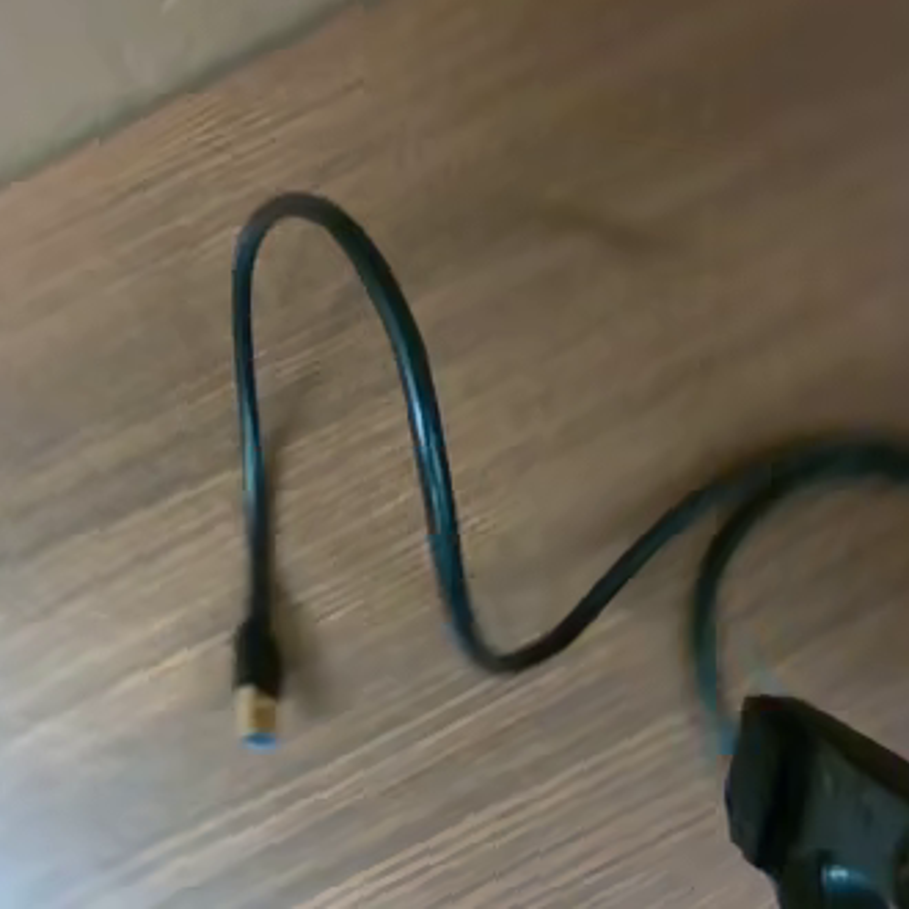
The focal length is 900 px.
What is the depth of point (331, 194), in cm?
30.0
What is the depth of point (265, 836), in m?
0.24
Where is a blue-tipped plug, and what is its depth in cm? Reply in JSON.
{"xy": [257, 648], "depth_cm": 25.4}
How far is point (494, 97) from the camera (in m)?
0.30
